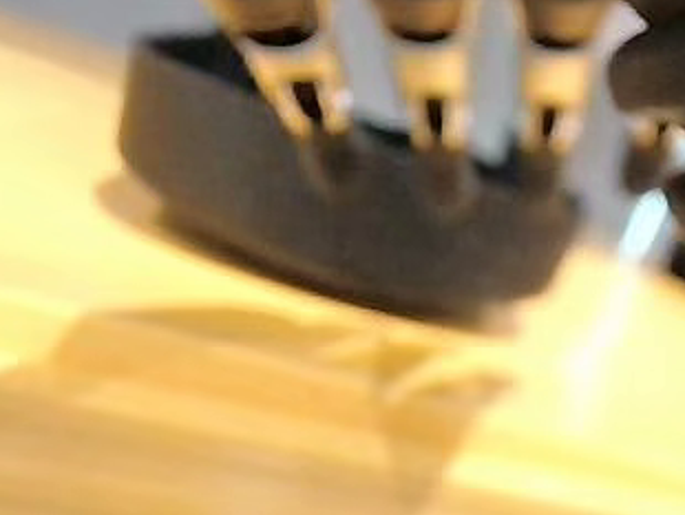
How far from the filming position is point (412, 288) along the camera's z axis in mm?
200

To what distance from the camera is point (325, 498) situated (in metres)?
0.144

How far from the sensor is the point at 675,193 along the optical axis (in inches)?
2.63

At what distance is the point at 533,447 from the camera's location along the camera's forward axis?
6.05 inches

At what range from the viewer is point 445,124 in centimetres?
14.6

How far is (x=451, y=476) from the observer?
0.145m

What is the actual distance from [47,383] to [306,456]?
0.052m

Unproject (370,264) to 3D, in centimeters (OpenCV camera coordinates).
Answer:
(0.9, 0.2, 19.7)

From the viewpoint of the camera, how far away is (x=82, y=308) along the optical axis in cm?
14.6

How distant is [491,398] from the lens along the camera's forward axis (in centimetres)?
17.0

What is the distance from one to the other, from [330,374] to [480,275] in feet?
0.231

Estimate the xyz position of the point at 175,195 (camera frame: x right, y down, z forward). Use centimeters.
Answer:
(-4.6, -1.7, 20.4)

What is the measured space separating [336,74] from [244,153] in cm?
5.3

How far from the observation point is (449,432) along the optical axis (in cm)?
14.9

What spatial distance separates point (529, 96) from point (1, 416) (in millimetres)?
122

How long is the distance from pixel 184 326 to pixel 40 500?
43 mm

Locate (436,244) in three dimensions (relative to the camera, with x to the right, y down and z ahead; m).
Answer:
(0.028, -0.004, 0.198)
